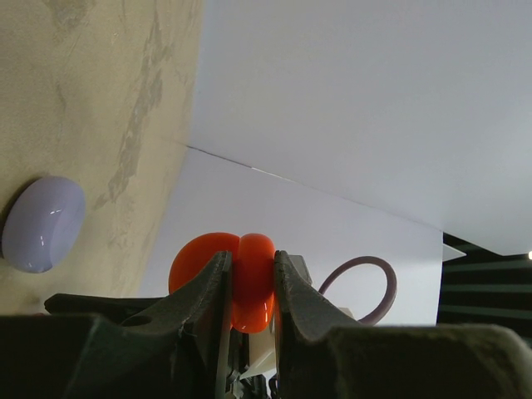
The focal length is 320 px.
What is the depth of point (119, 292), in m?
0.523
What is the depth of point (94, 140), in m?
0.220
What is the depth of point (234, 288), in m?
0.138
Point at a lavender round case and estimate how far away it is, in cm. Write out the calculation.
Location: (45, 218)
Opposite edges: (20, 269), (66, 178)
Size in the image = sqrt((66 - 20)**2 + (269 - 178)**2) = 102 px
True size ~ 4.7 cm
Distance from the camera = focal length * true size / size in the image = 320 * 4.7 / 102 = 14.7 cm
